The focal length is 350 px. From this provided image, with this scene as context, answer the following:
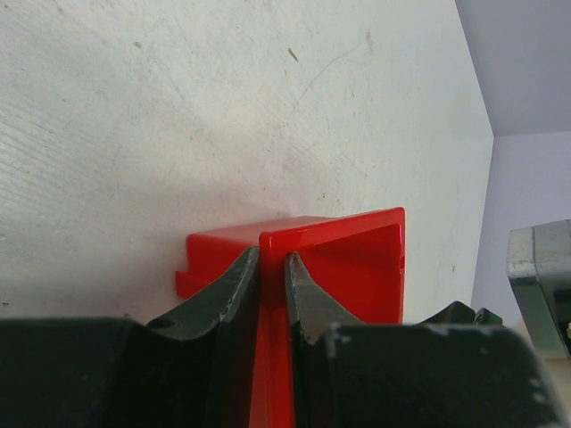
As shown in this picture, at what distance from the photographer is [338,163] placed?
0.314 meters

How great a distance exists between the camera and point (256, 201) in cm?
23.7

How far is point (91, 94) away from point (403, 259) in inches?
7.82

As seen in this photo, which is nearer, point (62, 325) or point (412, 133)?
point (62, 325)

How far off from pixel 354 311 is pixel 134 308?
15.3cm

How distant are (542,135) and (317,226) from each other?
0.913 metres

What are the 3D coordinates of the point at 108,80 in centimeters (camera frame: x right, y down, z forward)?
(-8.1, -6.3, 16.0)

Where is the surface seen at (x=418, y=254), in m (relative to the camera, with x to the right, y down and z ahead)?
(0.188, 0.051, 0.487)

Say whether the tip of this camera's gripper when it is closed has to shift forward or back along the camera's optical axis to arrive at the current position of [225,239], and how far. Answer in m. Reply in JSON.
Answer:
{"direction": "forward", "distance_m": 0.025}

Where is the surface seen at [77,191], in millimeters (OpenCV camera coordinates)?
(-90, -12, 152)

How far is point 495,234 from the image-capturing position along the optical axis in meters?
0.804

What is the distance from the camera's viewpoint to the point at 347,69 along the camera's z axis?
31.8cm

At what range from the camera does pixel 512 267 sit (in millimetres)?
125

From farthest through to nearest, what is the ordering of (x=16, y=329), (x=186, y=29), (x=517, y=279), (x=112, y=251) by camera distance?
(x=186, y=29) → (x=112, y=251) → (x=517, y=279) → (x=16, y=329)

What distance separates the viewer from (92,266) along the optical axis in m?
0.159

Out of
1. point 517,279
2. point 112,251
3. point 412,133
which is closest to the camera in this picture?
point 517,279

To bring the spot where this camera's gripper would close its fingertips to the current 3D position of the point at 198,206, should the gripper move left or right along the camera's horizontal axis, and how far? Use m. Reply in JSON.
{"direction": "left", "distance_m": 0.044}

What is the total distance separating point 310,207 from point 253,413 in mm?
166

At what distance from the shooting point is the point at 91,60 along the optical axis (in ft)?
0.504

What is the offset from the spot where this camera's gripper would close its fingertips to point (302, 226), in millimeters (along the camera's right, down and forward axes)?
(13, -13, 1)

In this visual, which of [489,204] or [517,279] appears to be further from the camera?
[489,204]

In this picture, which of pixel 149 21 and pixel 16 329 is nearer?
pixel 16 329

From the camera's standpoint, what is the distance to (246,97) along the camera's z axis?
226 mm

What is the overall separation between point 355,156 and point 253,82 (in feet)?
0.468

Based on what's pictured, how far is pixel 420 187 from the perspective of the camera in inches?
18.88

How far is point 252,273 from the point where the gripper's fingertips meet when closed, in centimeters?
3.4

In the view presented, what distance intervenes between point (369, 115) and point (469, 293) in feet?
1.861
